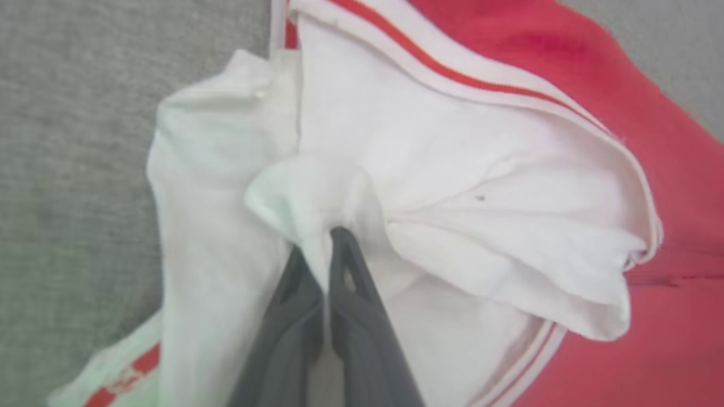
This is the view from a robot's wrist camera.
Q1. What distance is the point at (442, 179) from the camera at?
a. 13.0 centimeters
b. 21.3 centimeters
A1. a. 13.0 centimeters

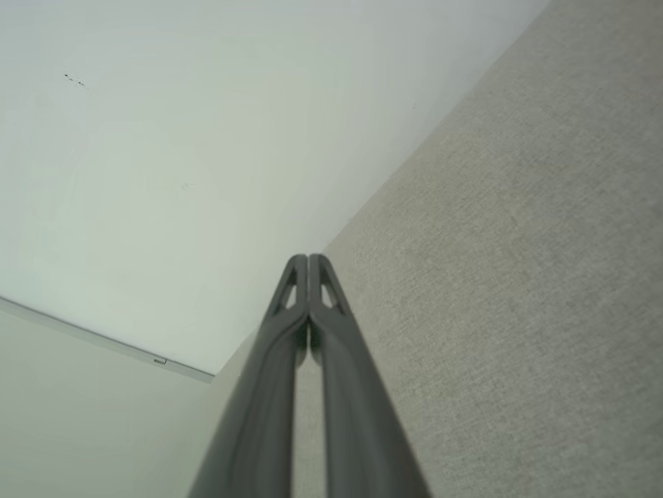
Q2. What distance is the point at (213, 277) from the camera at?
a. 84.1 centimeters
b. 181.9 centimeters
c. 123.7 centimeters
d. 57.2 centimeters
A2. a. 84.1 centimeters

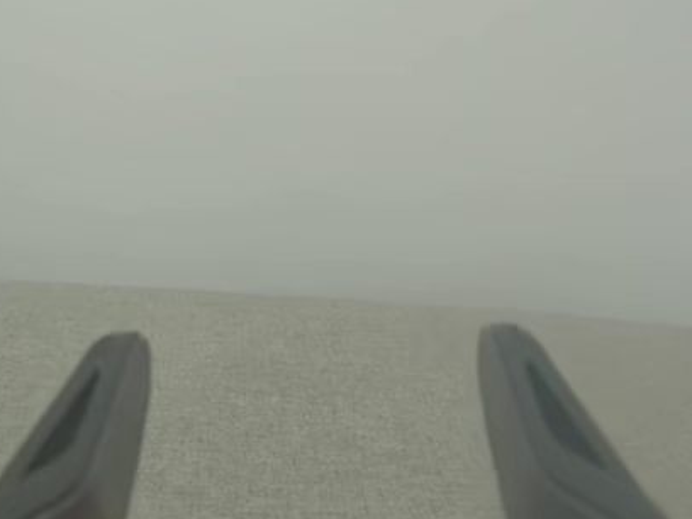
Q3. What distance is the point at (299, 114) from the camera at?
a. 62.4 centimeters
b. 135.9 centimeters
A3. a. 62.4 centimeters

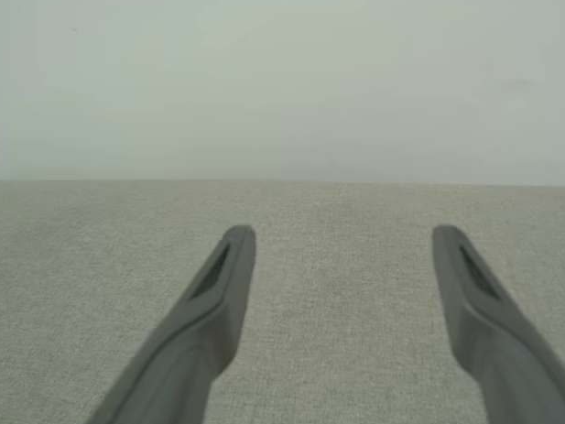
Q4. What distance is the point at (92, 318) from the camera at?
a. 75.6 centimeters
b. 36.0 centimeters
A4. b. 36.0 centimeters

